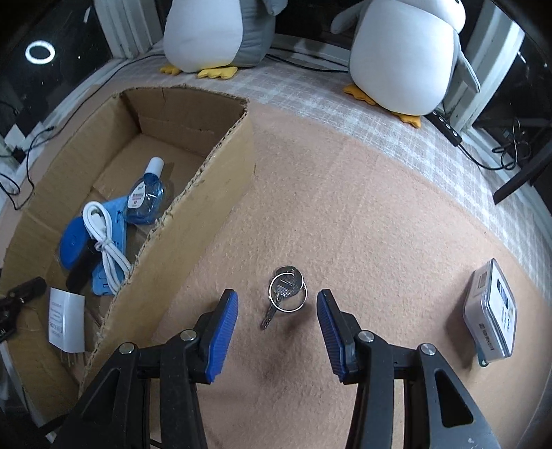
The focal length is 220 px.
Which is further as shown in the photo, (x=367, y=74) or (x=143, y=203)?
(x=367, y=74)

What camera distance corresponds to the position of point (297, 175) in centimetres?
16.6

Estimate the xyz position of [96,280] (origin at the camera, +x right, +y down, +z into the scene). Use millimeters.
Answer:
(-139, 40, 118)

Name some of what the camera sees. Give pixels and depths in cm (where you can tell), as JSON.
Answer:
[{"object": "ring", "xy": [286, 292]}, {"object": "small tin", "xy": [493, 311]}, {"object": "cardboard box", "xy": [219, 192], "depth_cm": 11.4}]

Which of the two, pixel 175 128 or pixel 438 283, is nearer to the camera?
pixel 438 283

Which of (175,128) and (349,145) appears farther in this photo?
(349,145)

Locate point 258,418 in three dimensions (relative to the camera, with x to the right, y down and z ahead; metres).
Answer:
(-0.012, 0.122, 0.095)

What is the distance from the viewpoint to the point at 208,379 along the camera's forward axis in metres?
0.057

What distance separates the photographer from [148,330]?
0.332 ft

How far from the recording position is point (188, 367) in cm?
5.9

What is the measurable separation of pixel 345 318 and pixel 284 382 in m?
0.066

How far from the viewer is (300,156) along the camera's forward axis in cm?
17.4

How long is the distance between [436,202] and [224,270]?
192 millimetres

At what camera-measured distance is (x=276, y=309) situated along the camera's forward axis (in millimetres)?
125

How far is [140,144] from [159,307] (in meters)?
0.166

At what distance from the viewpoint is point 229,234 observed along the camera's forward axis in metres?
0.146

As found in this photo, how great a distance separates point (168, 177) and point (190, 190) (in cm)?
9.4

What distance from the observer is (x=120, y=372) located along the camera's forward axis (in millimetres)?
46
